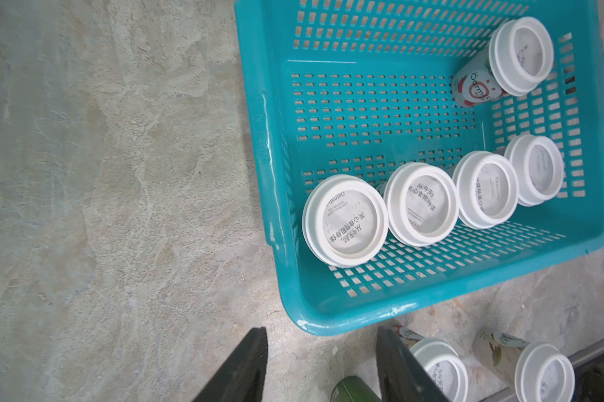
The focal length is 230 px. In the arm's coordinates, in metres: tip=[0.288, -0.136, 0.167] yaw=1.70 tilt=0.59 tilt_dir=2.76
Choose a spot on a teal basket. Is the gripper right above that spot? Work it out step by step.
Teal basket: pixel (266, 138)
Going straight down, the gripper lands at: (298, 294)
Error right in the picture ≈ -0.021 m
Error up in the picture ≈ 0.088 m
Picture right, in the arm's axes = (cos(yaw), sin(yaw)) = (cos(1.70), sin(1.70)) = (-0.129, 0.992)
Picture up, in the arm's axes = (-sin(yaw), cos(yaw)) = (-0.992, -0.129)
Move = error right × picture right + error up × picture up = -0.021 × (-0.129, 0.992) + 0.088 × (-0.992, -0.129) = (-0.085, -0.032) m
New position = tip + move = (0.288, -0.136) + (-0.085, -0.032) = (0.203, -0.168) m
Distance to move = √((-0.085)² + (-0.032)²) = 0.091 m
Lined up (within 0.02 m)? 0.091 ≥ 0.02, so no
